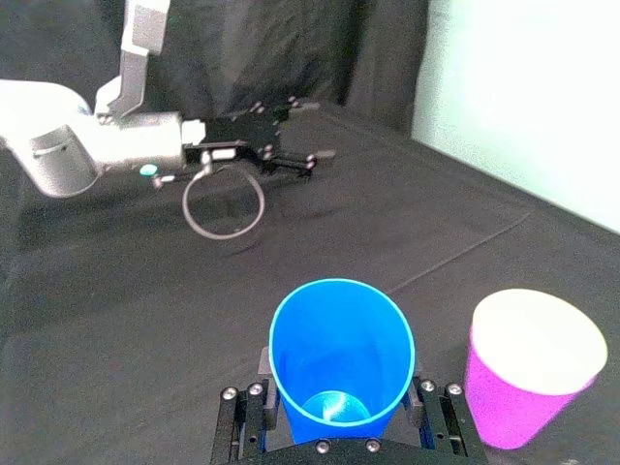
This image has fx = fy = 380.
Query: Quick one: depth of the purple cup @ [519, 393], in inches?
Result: It's about 7.8in away.
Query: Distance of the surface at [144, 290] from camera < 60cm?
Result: yes
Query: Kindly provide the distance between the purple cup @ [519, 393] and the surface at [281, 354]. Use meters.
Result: It's about 0.129m.
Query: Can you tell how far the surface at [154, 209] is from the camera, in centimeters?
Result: Its depth is about 51.1cm.
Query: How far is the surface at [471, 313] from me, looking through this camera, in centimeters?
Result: 34.4cm from the camera.
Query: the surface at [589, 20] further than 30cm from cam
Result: yes
